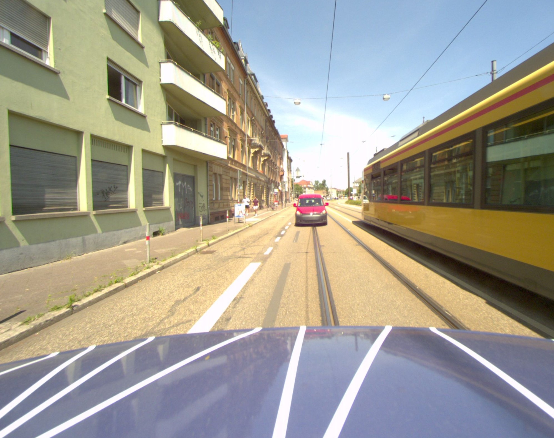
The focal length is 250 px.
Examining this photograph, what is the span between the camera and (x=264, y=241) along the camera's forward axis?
33.9 feet

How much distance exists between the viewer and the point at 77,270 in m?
6.84

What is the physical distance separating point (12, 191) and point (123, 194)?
11.0 feet

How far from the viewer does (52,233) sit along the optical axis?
707cm

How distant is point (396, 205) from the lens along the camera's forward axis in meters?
7.36

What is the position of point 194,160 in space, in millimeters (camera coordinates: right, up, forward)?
(-4568, 3345, 14744)

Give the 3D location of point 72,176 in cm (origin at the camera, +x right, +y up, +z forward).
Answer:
(-572, 124, 777)

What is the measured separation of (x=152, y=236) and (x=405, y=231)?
9894 mm

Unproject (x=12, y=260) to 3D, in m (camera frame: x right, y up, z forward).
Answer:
(-5.68, -0.86, 6.24)

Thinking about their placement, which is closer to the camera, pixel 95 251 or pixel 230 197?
pixel 95 251

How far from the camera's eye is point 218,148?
1478 cm

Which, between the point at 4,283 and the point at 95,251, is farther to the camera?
the point at 95,251

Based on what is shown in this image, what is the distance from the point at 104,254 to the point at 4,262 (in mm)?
2589

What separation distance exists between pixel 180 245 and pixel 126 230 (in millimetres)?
1859

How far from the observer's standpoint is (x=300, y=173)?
125 feet

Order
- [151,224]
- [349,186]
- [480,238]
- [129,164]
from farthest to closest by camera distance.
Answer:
[349,186] > [151,224] > [129,164] > [480,238]

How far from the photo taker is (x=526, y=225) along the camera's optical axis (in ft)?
9.26

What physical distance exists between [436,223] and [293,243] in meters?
5.27

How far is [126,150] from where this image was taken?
972cm

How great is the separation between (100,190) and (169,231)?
3.93 metres

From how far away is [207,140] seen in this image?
44.9 feet

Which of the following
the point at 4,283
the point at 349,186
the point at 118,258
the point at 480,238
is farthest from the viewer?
the point at 349,186

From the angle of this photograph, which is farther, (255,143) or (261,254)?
(255,143)
